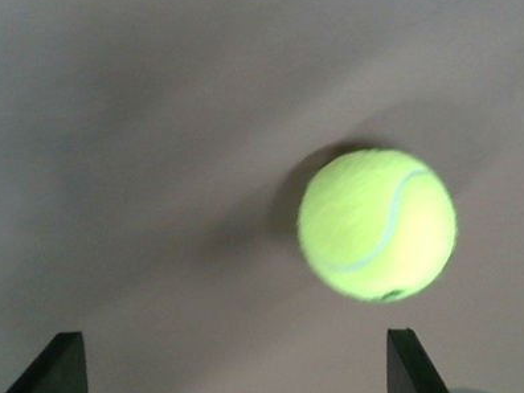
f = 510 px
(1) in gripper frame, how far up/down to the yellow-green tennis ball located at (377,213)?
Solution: 30 millimetres up
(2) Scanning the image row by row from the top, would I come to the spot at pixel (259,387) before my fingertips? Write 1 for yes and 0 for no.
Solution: 0
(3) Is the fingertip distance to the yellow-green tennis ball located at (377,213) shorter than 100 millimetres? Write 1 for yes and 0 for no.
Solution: 1
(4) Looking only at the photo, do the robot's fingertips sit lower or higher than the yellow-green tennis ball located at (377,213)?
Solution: lower
